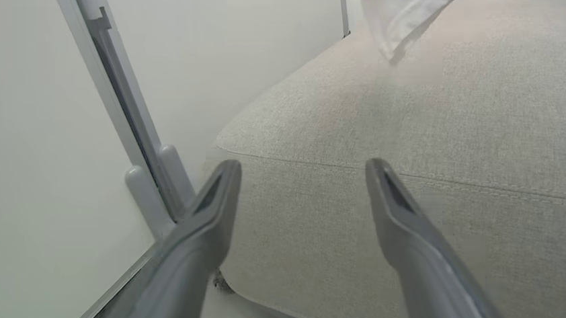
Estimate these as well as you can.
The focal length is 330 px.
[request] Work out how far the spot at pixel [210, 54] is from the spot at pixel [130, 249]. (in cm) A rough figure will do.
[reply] 43 cm
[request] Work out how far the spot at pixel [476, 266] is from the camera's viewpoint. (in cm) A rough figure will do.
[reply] 25 cm
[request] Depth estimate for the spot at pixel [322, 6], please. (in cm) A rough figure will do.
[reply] 120 cm
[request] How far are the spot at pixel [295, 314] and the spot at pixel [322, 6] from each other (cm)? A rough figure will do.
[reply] 110 cm
